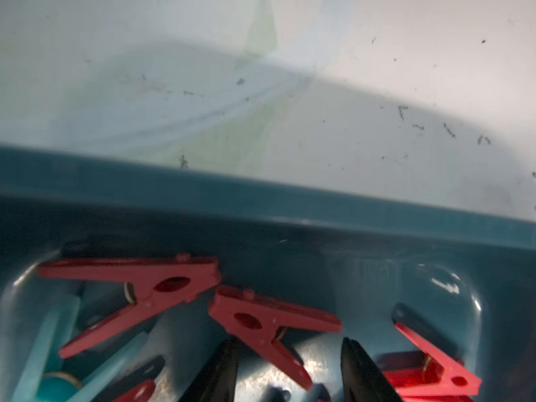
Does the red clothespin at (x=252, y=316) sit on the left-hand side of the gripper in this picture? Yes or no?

Yes.

